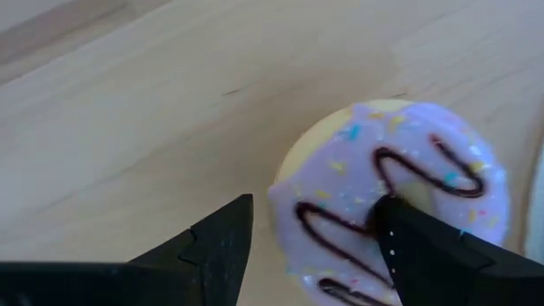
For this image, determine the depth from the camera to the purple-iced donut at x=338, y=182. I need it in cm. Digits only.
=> 8.9
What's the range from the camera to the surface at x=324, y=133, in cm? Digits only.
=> 9.1
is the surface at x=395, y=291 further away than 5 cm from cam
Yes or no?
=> Yes.
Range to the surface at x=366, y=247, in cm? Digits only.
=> 9.0
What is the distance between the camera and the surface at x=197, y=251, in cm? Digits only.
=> 6.2
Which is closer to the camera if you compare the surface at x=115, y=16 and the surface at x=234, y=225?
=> surface at x=234, y=225
